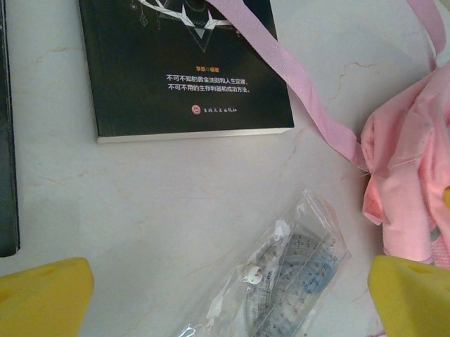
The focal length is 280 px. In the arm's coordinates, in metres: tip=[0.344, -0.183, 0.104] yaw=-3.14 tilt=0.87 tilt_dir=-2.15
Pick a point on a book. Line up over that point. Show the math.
Book: at (176, 73)
Spot straight below the gripper: (152, 253)
Gap right in the image ≈ 0.002 m
Gap up in the image ≈ 0.109 m
Image right, in the arm's axes = (cos(yaw), sin(yaw)) = (cos(-3.14), sin(-3.14)) = (-1.000, -0.002)
Image up, in the arm's axes = (-sin(yaw), cos(yaw)) = (0.002, -1.000)
Move = gap right × image right + gap up × image up = 0.002 × (-1.000, -0.002) + 0.109 × (0.002, -1.000) = (-0.002, -0.109) m
Target = tip + move = (0.344, -0.183) + (-0.002, -0.109) = (0.342, -0.292) m
Length of the move = √((-0.002)² + (-0.109)²) = 0.109 m
Lined up before the move (within 0.02 m)? 0.109 ≥ 0.02, so no
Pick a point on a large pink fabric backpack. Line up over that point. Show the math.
Large pink fabric backpack: at (403, 147)
Spot straight below the gripper: (152, 253)
Gap right in the image ≈ 0.198 m
Gap up in the image ≈ 0.083 m
Image right, in the arm's axes = (cos(yaw), sin(yaw)) = (cos(-3.14), sin(-3.14)) = (-1.000, -0.002)
Image up, in the arm's axes = (-sin(yaw), cos(yaw)) = (0.002, -1.000)
Move = gap right × image right + gap up × image up = 0.198 × (-1.000, -0.002) + 0.083 × (0.002, -1.000) = (-0.198, -0.083) m
Target = tip + move = (0.344, -0.183) + (-0.198, -0.083) = (0.146, -0.266) m
Length of the move = √((-0.198)² + (-0.083)²) = 0.215 m
Lined up before the move (within 0.02 m)? 0.215 ≥ 0.02, so no
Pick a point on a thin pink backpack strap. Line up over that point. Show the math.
Thin pink backpack strap: at (341, 138)
Spot straight below the gripper: (152, 253)
Gap right in the image ≈ 0.185 m
Gap up in the image ≈ 0.104 m
Image right, in the arm's axes = (cos(yaw), sin(yaw)) = (cos(-3.14), sin(-3.14)) = (-1.000, -0.002)
Image up, in the arm's axes = (-sin(yaw), cos(yaw)) = (0.002, -1.000)
Move = gap right × image right + gap up × image up = 0.185 × (-1.000, -0.002) + 0.104 × (0.002, -1.000) = (-0.185, -0.104) m
Target = tip + move = (0.344, -0.183) + (-0.185, -0.104) = (0.159, -0.287) m
Length of the move = √((-0.185)² + (-0.104)²) = 0.212 m
Lined up before the move (within 0.02 m)? 0.212 ≥ 0.02, so no
